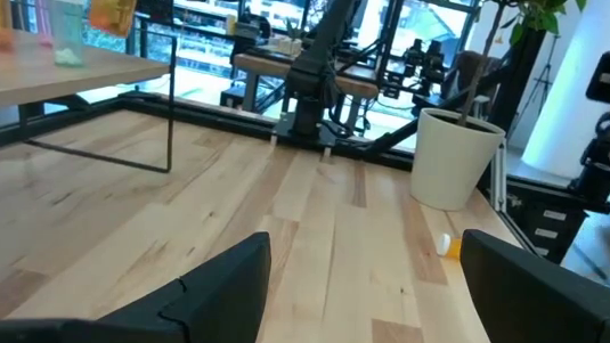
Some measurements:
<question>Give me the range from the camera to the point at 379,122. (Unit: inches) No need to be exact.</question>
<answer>Its depth is about 145 in.</answer>
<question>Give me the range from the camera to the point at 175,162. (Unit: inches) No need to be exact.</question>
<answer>Its depth is about 22 in.</answer>
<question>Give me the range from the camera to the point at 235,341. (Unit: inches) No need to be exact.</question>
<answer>Its depth is about 3 in.</answer>
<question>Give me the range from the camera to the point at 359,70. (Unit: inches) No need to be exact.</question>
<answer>Its depth is about 96 in.</answer>
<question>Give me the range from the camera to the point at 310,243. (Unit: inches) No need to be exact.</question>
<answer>Its depth is about 17 in.</answer>
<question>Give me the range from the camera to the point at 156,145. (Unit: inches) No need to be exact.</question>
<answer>Its depth is about 24 in.</answer>
